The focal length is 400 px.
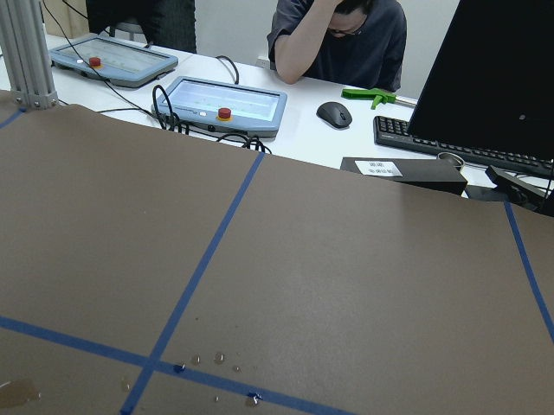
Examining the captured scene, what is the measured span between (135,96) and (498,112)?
0.807 m

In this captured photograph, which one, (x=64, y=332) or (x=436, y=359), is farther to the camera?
(x=436, y=359)

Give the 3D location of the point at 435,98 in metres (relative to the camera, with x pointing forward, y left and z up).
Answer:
(0.673, -0.267, 0.182)

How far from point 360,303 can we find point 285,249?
0.365 ft

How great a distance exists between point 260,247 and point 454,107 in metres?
0.434

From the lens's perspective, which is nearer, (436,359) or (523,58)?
(436,359)

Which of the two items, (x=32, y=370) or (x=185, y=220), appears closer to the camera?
(x=32, y=370)

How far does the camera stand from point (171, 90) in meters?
0.987

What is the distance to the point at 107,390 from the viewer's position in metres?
0.334

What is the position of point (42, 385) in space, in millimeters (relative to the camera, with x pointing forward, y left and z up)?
(330, 194, -149)

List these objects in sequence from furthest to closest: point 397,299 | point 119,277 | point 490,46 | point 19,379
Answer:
point 490,46
point 397,299
point 119,277
point 19,379

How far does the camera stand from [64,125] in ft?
2.127

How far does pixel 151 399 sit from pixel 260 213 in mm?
270

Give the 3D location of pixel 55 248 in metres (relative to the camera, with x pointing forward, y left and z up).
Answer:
(0.445, 0.247, -0.048)

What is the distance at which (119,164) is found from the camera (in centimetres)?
58.5

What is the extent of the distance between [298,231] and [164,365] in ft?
0.777

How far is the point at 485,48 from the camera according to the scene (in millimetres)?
618

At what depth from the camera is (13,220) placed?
46.9 cm

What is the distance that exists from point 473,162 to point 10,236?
92.2 centimetres

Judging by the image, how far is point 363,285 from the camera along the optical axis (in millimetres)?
464

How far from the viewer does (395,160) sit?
0.782m

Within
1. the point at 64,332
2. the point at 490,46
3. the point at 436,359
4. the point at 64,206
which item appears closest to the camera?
the point at 64,332

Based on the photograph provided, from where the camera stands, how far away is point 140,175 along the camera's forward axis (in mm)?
573
